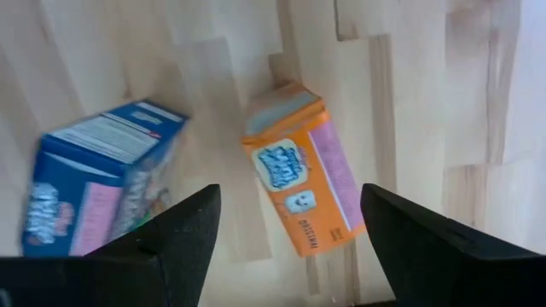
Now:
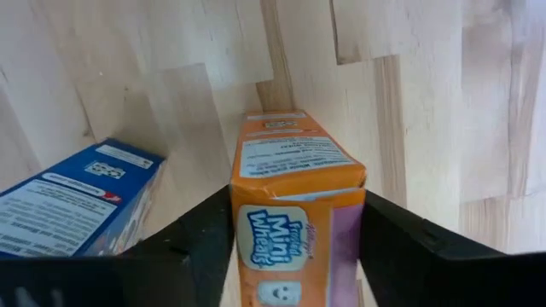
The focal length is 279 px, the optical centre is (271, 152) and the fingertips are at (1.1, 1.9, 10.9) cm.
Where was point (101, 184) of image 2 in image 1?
[146, 126]
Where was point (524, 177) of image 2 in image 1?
[501, 148]
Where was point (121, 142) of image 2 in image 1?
[155, 102]
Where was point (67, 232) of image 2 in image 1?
[128, 148]
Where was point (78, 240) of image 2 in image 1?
[136, 153]
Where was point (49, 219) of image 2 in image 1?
[115, 139]
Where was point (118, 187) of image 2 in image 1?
[158, 129]
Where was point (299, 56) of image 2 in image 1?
[305, 33]
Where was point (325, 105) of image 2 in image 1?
[327, 75]
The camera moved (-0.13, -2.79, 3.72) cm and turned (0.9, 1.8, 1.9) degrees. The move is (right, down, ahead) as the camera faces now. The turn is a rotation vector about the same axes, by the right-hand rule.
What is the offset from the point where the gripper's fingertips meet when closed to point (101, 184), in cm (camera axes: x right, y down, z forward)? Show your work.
Match in image 1: (146, 126)
Lens distortion: small
With the camera's turn undone = (146, 126) rotated by (-0.9, -1.8, -1.9) degrees = (135, 134)
Shift in y = 134 - 184 = -50 px
Pixels from centre = 134 - 152 = -18 px
Depth = (focal length * move down - pixels from centre * move ahead) / shift = (279 * (-2.79) - (-18) * 3.72) / (-50) = (-778.41 - (-66.96)) / (-50) = -711.45 / (-50) = 14.2 cm
Right of the camera = (x - centre x) * depth / focal length = (101 - 271) * 14.2 / 279 = -8.7 cm
Down from the camera = (y - centre y) * depth / focal length = (184 - 152) * 14.2 / 279 = 1.6 cm
From the fingertips = (right, down, depth) - fingertips = (-8.7, 1.6, 14.2) - (1.1, 1.9, 10.9) = (-9.8, -0.3, 3.3) cm
If I closed now, would that point be between the fingertips? no
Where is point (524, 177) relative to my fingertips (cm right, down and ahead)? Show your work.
Match in image 1: (501, 148)
Lens distortion: small
With the camera's turn undone = (501, 148) rotated by (-0.9, -1.8, -1.9) degrees = (486, 145)
Shift in x = 486 - 524 = -38 px
Pixels from centre = 486 - 271 = 215 px
Depth = (focal length * move right - pixels from centre * move ahead) / shift = (279 * (-0.13) - 215 * 3.72) / (-38) = (-36.27 - 799.8) / (-38) = -836.07 / (-38) = 22.0 cm
Right of the camera ≈ 20.3 cm
Down from the camera ≈ 2.1 cm
From the fingertips = (right, down, depth) - fingertips = (20.3, 2.1, 22.0) - (1.1, 1.9, 10.9) = (19.2, 0.2, 11.1) cm
If I closed now, would that point be between the fingertips? no
